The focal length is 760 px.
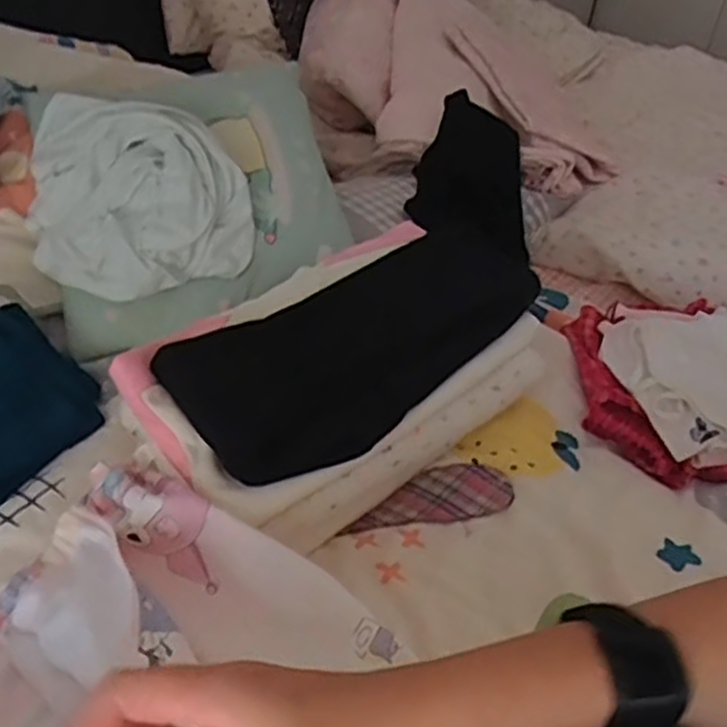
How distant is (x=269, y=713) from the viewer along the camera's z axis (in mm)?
279

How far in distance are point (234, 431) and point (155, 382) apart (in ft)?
0.259

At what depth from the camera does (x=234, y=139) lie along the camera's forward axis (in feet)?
2.633

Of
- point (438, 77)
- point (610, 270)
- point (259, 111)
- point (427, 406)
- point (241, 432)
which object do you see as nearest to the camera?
point (241, 432)

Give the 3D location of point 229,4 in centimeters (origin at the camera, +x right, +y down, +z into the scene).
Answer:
(-19.5, -52.3, 110.1)

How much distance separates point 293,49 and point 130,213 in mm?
516

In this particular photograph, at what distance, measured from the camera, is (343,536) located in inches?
24.53

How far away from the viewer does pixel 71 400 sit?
0.666 meters

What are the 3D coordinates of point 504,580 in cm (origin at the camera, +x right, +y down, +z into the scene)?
(11.0, 16.9, 58.9)

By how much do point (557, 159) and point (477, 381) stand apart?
48.6cm

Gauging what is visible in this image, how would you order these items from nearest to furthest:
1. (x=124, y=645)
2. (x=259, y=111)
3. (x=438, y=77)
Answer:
(x=124, y=645), (x=259, y=111), (x=438, y=77)

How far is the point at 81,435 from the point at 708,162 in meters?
1.081

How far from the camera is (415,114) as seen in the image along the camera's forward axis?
1060 millimetres

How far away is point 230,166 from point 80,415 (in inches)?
11.01

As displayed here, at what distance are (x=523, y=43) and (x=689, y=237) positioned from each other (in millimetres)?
540

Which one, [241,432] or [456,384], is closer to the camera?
[241,432]

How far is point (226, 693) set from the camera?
0.283 meters

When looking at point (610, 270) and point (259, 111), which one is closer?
point (259, 111)

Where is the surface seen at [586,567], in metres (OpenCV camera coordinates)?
(0.176, 0.161, 0.599)

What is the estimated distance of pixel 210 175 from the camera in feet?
2.432

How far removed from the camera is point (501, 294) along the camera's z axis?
26.14 inches

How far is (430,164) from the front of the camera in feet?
3.102

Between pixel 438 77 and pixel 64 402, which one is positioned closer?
pixel 64 402
